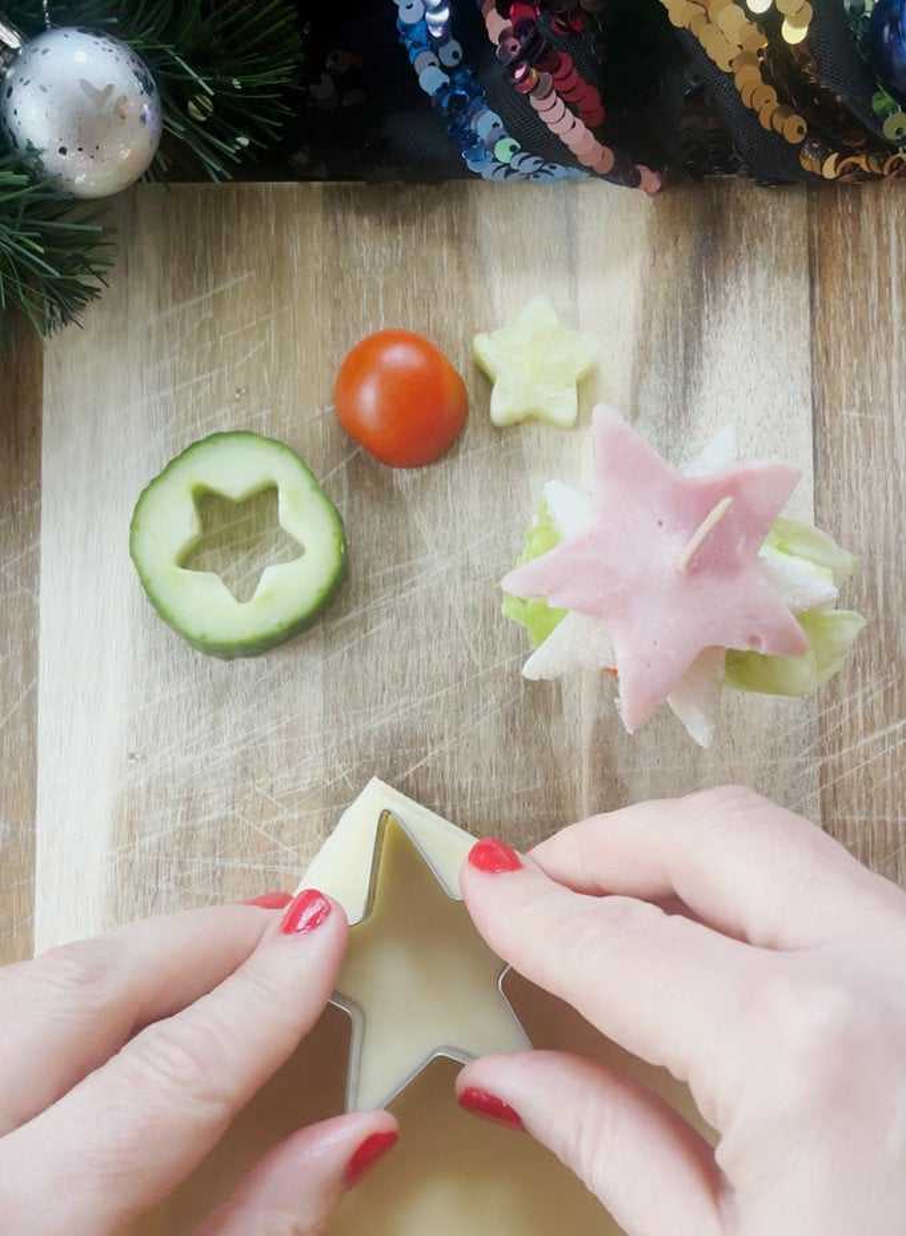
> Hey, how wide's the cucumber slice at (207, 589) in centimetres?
4.4 centimeters.
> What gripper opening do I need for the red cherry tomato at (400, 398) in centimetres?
2.7 centimeters.
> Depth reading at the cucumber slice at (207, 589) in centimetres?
38.0 centimeters.
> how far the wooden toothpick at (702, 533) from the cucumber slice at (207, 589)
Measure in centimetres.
11.5 centimeters.
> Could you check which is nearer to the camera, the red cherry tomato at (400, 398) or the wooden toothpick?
The wooden toothpick.
